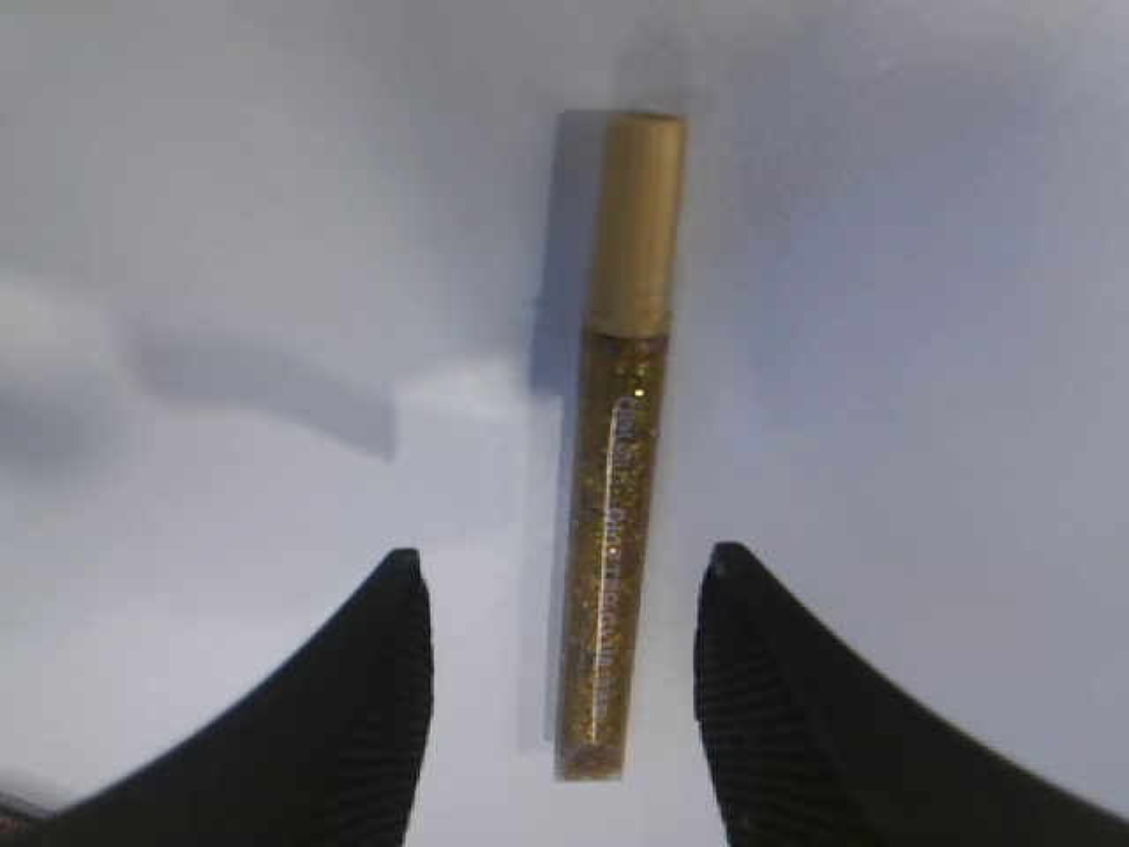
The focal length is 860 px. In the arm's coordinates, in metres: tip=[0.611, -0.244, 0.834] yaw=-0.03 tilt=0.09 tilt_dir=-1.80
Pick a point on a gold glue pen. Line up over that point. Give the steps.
Gold glue pen: pixel (609, 450)
Where the gripper would land: (560, 434)
Gap right in the picture ≈ 0.008 m
Gap up in the picture ≈ 0.002 m
Picture right, in the arm's axes = (cos(yaw), sin(yaw)) = (cos(-0.03), sin(-0.03)) = (1.000, -0.030)
Picture up, in the arm's axes = (-sin(yaw), cos(yaw)) = (0.030, 1.000)
Move = gap right × picture right + gap up × picture up = 0.008 × (1.000, -0.030) + 0.002 × (0.030, 1.000) = (0.008, 0.002) m
New position = tip + move = (0.611, -0.244) + (0.008, 0.002) = (0.619, -0.242) m
Length of the move = √(0.008² + 0.002²) = 0.008 m
Lined up before moving (within 0.02 m)? 0.008 < 0.02, so yes
